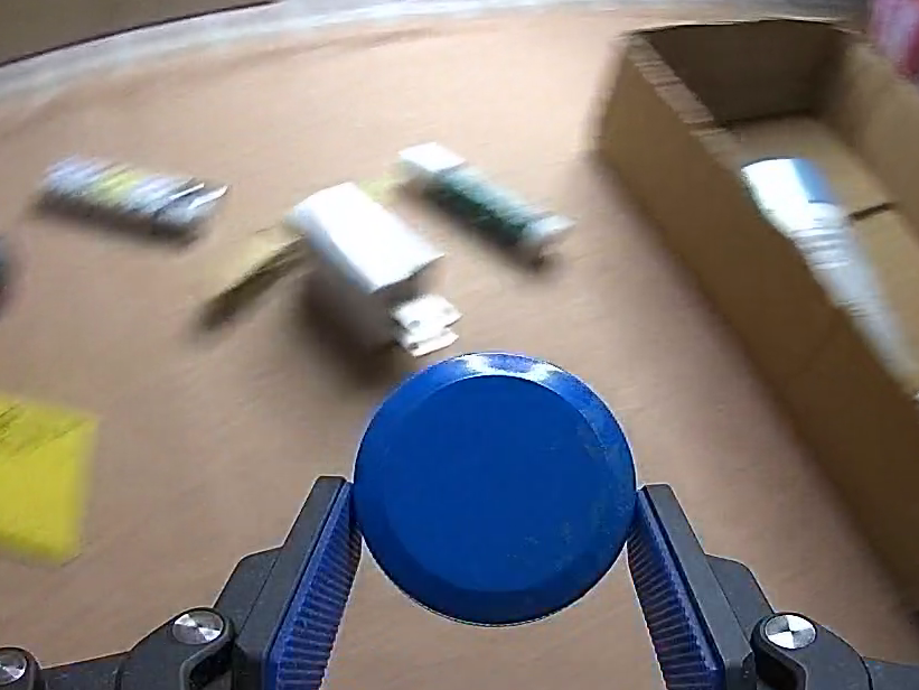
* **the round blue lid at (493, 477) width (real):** 4.8 cm
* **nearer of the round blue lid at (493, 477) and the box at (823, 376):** the round blue lid
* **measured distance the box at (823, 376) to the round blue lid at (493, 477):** 16.3 cm
